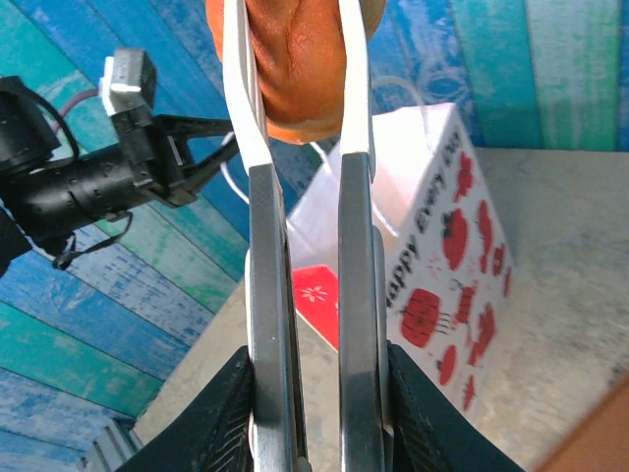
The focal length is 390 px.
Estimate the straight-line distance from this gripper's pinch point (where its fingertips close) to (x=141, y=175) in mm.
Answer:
273

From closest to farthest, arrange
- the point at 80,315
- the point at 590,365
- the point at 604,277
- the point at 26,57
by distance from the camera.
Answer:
1. the point at 590,365
2. the point at 604,277
3. the point at 26,57
4. the point at 80,315

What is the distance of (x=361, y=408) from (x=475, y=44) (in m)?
0.601

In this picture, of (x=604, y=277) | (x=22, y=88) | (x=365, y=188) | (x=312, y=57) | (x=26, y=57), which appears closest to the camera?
(x=365, y=188)

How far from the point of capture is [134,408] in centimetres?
73.3

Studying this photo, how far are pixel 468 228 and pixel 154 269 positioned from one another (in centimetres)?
55.9

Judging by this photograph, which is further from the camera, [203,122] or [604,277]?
[604,277]

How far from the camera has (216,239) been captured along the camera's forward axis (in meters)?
0.780

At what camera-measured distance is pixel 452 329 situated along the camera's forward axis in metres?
0.355

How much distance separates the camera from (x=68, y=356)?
0.631m

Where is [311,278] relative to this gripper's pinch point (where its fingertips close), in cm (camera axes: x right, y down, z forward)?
(-0.4, 0.3, 20.9)

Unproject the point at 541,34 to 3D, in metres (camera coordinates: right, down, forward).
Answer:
(0.289, -0.253, 0.486)

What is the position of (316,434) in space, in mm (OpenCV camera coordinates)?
(3, 257, 492)

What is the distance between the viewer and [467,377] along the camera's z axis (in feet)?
1.302

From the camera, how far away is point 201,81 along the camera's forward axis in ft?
2.290

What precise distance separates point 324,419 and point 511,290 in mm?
290

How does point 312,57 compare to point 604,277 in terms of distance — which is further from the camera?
point 604,277

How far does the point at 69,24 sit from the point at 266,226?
64.0cm

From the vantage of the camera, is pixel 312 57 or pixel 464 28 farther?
pixel 464 28

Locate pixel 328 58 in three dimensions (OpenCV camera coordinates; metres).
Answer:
(0.005, -0.057, 0.125)

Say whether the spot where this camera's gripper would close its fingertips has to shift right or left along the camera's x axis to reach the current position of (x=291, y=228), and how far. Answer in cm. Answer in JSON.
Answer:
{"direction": "left", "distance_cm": 2.2}

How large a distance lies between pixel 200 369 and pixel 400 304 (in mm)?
502

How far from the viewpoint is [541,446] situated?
1.217 ft

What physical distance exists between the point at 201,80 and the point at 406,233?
570 millimetres

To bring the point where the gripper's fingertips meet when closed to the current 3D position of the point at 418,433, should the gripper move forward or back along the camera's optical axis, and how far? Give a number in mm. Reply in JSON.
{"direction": "back", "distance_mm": 32}

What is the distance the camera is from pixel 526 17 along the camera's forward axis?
18.91 inches

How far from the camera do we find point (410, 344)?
0.302 meters
